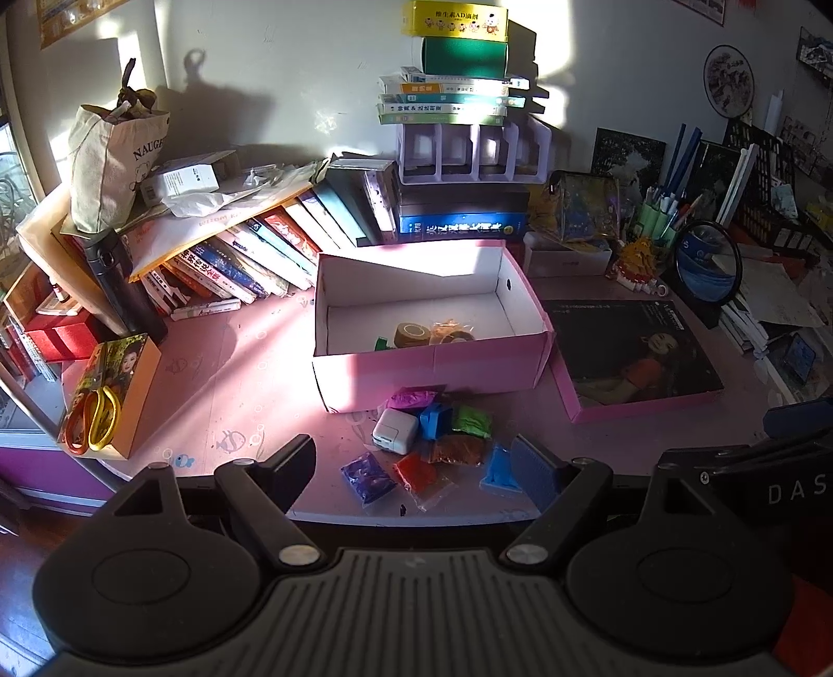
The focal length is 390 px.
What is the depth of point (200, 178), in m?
0.49
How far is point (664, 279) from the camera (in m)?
0.69
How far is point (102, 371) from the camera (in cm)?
46.3
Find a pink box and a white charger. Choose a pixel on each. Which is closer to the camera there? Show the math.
Pink box: pixel (472, 283), depth: about 62.2 cm
White charger: pixel (394, 433), depth: about 43.8 cm
Compare the depths: 43.8 < 62.2
Closer: white charger
